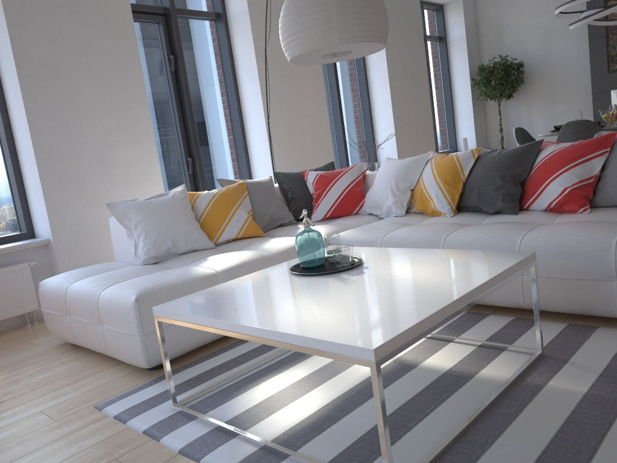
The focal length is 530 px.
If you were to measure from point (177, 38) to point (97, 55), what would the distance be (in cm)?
110

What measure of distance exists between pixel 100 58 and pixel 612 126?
4879mm

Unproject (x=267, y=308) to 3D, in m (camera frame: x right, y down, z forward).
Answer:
(-0.14, 0.27, 1.87)

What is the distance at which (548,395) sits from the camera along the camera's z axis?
1861mm

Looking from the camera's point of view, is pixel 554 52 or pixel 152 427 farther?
pixel 554 52

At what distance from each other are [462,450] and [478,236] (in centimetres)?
136

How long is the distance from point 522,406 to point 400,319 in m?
0.63

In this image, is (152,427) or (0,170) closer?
(152,427)

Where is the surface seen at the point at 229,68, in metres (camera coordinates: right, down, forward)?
(-0.83, -1.71, 5.61)

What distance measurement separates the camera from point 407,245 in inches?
118

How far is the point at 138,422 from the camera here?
2110mm

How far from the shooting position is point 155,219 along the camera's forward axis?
3.32m

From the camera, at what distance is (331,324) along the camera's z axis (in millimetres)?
1599

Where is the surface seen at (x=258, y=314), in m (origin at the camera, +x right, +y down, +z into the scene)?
(-0.17, 0.28, 1.81)

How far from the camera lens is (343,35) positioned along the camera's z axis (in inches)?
105

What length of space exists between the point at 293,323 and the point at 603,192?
2095mm

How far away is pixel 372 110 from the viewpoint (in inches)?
288

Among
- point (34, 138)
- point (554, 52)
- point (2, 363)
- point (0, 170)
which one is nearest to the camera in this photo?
point (2, 363)

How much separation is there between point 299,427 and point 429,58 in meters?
7.88

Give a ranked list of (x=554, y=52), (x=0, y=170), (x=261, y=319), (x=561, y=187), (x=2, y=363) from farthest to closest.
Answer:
(x=554, y=52) > (x=0, y=170) > (x=2, y=363) > (x=561, y=187) > (x=261, y=319)

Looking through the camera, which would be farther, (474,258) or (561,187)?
(561,187)

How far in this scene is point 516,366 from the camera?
2.12 meters

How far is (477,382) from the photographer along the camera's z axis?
6.67 feet
